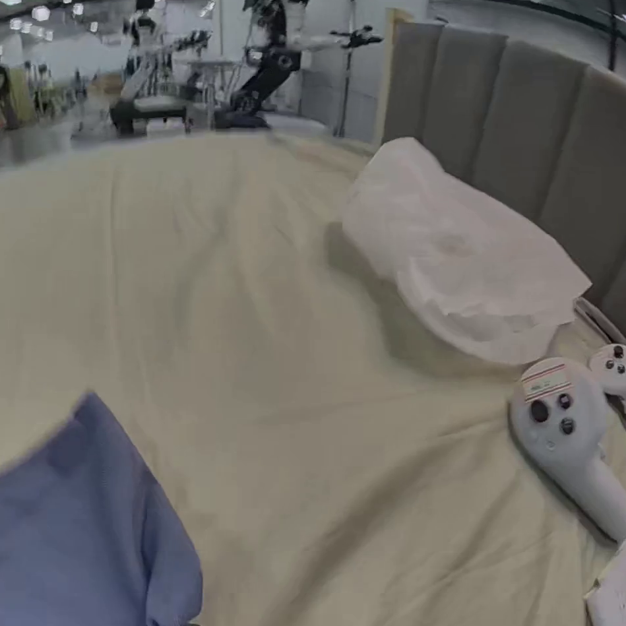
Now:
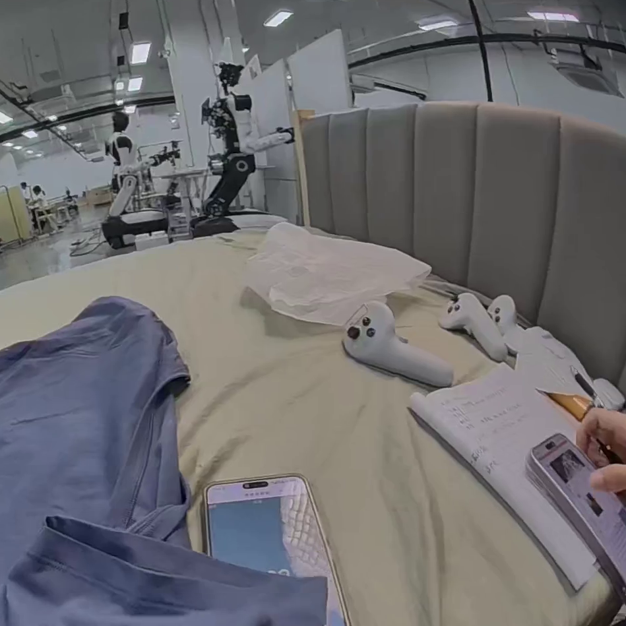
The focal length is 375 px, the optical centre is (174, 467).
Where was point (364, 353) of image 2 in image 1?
[544, 452]
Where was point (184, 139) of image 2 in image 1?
[215, 29]
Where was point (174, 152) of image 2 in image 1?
[202, 40]
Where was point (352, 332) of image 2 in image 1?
[537, 409]
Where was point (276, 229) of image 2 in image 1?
[395, 149]
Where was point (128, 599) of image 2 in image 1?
out of view
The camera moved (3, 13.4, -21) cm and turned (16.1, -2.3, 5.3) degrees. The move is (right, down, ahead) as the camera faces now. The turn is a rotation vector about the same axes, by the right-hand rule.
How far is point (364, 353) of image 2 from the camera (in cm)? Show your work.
Match in image 1: (544, 452)
Lens distortion: too large to triangulate
Depth by eye ≈ 35.2 cm
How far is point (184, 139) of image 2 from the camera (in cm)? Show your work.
Match in image 1: (215, 29)
Lens distortion: too large to triangulate
Depth by eye ≈ 425.9 cm
